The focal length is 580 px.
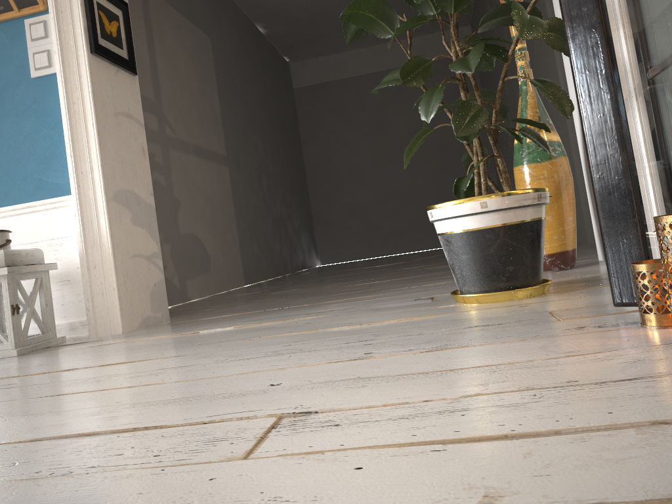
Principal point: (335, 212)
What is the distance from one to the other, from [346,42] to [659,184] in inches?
52.8

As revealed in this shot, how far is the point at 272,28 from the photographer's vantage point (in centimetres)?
714

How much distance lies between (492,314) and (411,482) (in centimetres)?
96

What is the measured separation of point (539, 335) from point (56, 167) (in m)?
2.13

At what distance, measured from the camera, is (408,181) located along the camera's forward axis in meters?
8.18

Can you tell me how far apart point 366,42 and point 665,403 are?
7955 millimetres

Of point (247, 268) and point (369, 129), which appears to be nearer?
point (247, 268)

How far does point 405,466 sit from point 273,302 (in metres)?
2.31

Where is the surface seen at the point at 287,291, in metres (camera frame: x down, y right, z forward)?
(0.48, -0.29, 3.49)

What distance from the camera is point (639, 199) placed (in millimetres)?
1126

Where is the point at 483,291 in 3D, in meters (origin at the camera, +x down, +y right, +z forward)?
(0.22, 0.41, 1.63)

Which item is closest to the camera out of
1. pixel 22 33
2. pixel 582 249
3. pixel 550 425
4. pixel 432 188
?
pixel 550 425

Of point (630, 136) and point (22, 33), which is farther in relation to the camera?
point (22, 33)

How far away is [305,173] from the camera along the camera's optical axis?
27.6 feet

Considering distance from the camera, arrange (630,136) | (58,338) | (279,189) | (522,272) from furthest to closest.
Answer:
(279,189) > (58,338) > (522,272) > (630,136)

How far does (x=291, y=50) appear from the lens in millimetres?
8017

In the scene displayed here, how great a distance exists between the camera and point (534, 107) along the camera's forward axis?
2.25m

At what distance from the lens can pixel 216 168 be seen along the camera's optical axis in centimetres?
491

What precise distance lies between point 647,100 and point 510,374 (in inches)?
24.5

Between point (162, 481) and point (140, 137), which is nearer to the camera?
point (162, 481)

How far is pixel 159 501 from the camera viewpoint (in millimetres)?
550

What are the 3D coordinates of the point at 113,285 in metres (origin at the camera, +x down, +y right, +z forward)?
(0.30, -0.91, 2.37)

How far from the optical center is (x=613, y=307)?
1.24 metres
